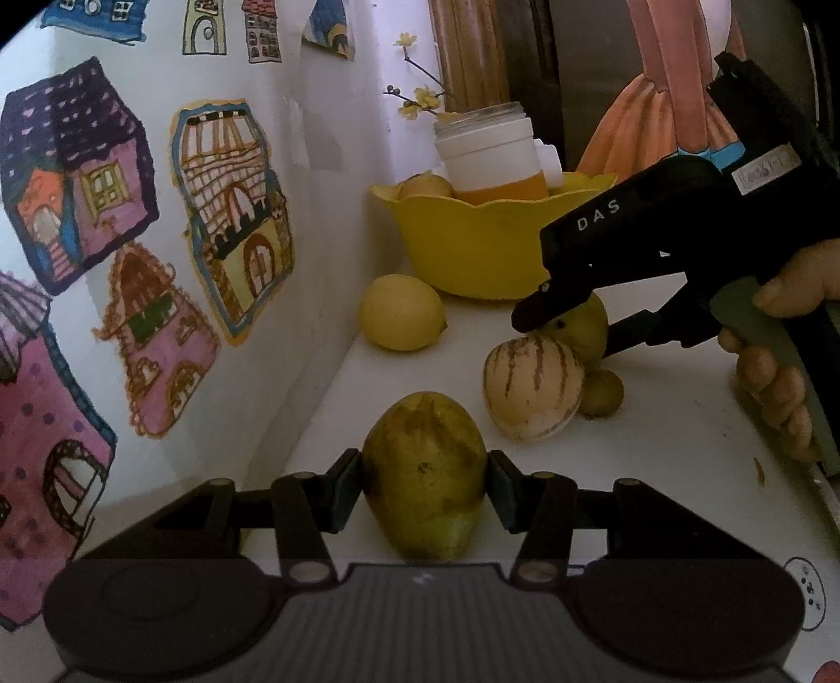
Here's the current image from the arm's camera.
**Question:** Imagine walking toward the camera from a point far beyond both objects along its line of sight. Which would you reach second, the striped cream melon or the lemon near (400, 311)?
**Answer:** the striped cream melon

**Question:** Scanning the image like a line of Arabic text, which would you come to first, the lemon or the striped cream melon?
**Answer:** the striped cream melon

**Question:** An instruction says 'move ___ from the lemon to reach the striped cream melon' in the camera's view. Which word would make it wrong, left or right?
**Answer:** left

